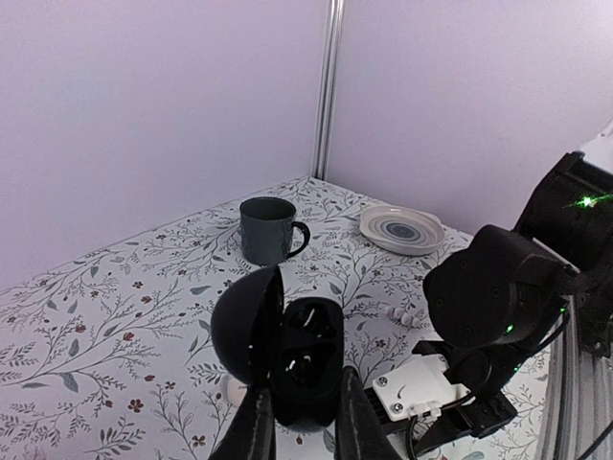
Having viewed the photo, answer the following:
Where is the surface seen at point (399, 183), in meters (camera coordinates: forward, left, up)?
(0.830, -0.253, 0.112)

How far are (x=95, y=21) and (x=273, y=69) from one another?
0.419m

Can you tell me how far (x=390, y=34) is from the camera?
0.704m

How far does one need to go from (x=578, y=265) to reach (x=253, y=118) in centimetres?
67.8

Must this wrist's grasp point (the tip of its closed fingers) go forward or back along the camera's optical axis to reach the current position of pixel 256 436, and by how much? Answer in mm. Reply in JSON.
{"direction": "back", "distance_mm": 29}

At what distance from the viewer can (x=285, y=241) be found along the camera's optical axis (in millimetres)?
518

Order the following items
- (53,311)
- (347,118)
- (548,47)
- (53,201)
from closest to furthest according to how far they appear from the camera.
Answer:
(53,311)
(53,201)
(548,47)
(347,118)

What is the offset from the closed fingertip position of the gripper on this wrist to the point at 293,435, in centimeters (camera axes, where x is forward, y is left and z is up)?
(18.1, 1.0, -15.3)

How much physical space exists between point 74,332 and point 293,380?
0.411m

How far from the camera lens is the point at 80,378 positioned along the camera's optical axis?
0.939ft

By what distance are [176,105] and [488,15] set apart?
2.260 feet

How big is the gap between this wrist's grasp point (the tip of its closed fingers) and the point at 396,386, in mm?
143

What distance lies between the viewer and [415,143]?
76.6 centimetres

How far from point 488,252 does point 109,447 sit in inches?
13.96

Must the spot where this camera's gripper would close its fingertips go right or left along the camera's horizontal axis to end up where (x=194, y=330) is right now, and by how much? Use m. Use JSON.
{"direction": "left", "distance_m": 0.139}

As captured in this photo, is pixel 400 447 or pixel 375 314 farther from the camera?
pixel 375 314

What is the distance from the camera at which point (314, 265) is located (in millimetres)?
544

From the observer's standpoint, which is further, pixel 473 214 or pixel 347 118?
pixel 347 118

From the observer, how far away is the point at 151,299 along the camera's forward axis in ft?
1.397

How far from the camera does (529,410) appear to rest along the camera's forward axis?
0.288 metres

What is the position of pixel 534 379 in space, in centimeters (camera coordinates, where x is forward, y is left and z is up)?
(32.9, -31.0, -20.7)

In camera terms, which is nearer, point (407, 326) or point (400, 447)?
point (400, 447)

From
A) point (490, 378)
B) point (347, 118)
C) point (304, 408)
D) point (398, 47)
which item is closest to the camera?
point (304, 408)

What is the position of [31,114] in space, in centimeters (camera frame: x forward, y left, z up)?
(34.1, 39.6, 16.2)

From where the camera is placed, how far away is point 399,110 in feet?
2.503

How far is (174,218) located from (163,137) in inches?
6.69

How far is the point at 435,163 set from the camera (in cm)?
74.9
